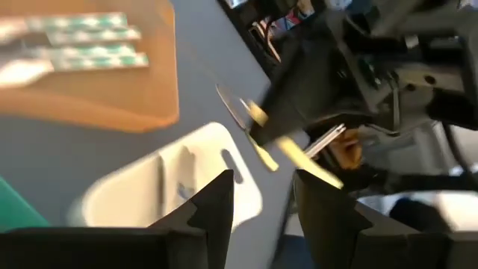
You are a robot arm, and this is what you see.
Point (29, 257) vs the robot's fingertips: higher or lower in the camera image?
lower
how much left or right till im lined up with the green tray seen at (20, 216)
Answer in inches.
left 7.0 in
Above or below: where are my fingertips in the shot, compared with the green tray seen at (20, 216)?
above
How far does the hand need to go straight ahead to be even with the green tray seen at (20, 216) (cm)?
5.3 cm
